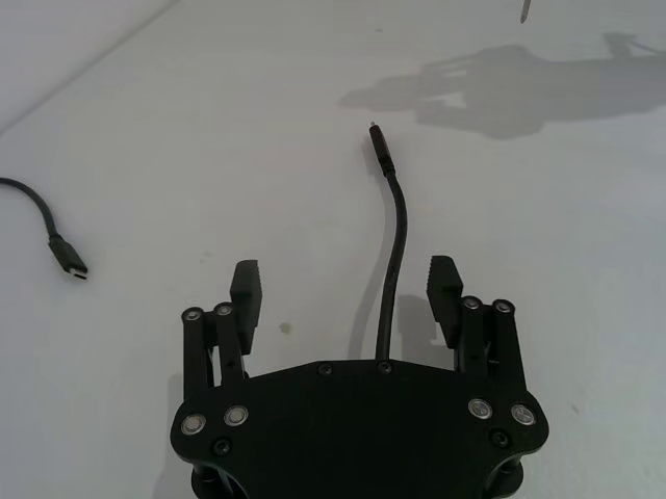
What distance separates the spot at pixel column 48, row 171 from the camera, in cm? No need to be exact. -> About 31 centimeters
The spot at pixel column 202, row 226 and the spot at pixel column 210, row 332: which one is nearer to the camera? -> The spot at pixel column 210, row 332
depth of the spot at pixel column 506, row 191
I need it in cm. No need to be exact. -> About 24 centimeters
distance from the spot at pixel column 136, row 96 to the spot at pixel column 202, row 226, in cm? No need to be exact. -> About 20 centimeters
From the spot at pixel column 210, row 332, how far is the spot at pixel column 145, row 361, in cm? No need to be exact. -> About 7 centimeters
